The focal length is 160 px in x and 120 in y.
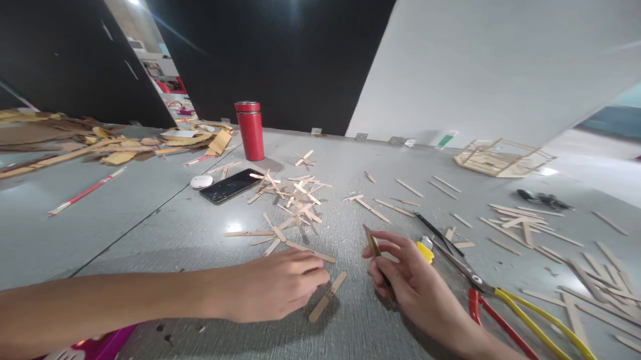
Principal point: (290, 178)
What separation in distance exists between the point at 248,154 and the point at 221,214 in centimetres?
27.9

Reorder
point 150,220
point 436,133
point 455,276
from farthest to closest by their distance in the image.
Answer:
point 436,133 > point 150,220 > point 455,276

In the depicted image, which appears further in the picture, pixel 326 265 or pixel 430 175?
pixel 430 175

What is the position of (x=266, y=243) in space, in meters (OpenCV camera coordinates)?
(-0.045, 0.160, 0.301)

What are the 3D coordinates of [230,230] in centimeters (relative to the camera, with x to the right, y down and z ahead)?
(-11.9, 13.5, 31.9)

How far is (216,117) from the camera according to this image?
0.871 meters

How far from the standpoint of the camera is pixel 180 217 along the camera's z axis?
34.3 centimetres

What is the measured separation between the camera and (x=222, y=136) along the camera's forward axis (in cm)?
63.1

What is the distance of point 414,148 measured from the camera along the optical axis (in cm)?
73.5

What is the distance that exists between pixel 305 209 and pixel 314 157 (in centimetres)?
32.7

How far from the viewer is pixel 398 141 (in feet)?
2.484

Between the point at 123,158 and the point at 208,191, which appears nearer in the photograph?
the point at 208,191

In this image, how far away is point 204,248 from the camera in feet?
0.944

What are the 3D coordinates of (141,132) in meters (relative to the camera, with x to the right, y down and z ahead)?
(-0.633, -0.259, 0.686)

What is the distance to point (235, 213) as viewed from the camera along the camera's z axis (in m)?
0.361

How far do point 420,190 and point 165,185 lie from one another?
27.44 inches

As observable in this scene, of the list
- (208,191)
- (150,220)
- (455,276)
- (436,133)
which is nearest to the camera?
(455,276)

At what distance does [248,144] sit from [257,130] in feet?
0.208

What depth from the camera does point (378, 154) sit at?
66.3 centimetres

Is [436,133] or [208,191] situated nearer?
[208,191]

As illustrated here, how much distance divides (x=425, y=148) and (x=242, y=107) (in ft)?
2.646

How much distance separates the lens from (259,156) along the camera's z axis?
547mm

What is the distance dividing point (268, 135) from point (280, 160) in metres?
0.287
